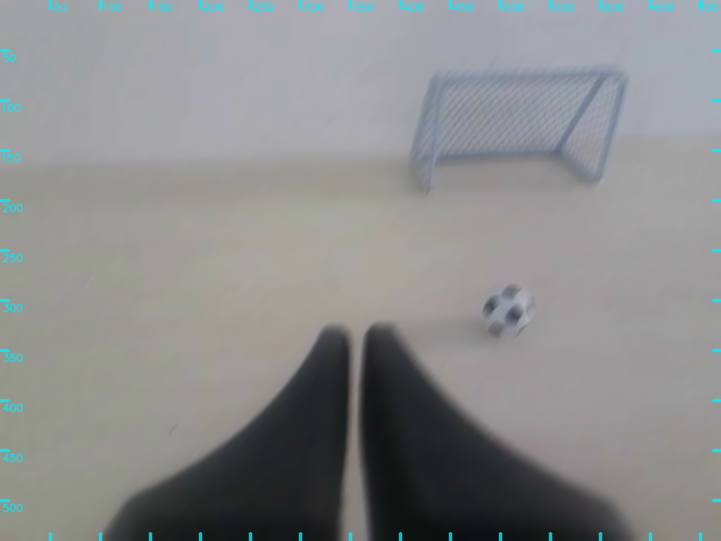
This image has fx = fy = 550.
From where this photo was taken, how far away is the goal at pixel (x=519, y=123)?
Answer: 68.8cm
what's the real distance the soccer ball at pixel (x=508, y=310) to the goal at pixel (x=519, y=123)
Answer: 37.3cm
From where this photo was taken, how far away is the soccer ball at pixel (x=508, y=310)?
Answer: 38.5cm
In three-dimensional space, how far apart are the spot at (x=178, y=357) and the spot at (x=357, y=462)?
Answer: 14.9cm
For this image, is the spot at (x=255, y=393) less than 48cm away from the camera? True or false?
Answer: True
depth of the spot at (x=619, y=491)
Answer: 30.3cm
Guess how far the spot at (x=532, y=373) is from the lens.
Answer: 37.5cm
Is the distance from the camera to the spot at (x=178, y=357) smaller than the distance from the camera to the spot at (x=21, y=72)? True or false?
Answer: True
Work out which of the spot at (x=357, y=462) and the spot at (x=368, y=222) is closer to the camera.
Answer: The spot at (x=357, y=462)
